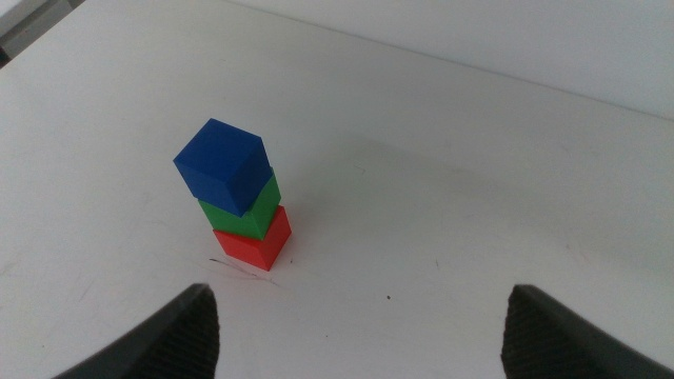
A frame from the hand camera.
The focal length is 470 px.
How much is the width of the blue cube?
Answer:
roughly 0.068 m
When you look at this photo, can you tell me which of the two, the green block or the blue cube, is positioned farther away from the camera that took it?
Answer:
the green block
